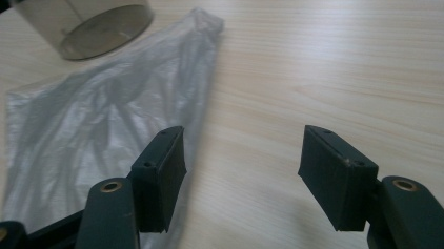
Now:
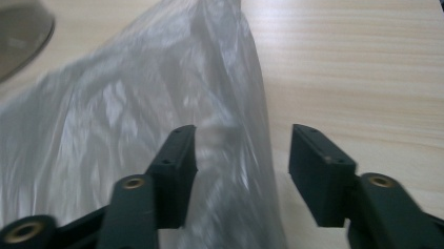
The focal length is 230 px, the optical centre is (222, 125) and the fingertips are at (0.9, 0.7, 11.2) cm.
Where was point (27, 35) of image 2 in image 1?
[134, 24]
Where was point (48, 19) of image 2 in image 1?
[149, 15]
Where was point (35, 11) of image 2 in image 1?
[143, 7]
